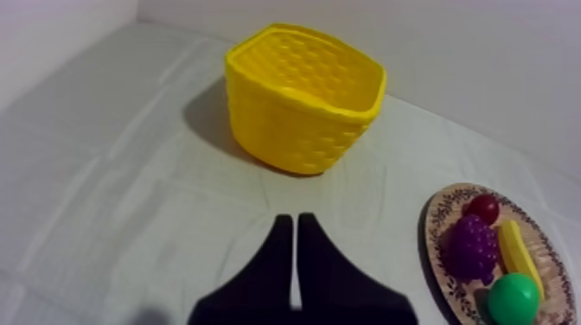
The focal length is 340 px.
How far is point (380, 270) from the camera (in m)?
0.343
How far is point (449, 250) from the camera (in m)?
0.376
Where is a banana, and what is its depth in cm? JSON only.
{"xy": [519, 264], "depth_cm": 37.2}
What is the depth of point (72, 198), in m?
0.301
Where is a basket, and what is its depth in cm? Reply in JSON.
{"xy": [305, 82], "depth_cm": 56.4}
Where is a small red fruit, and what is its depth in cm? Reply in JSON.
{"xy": [482, 207], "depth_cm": 43.0}
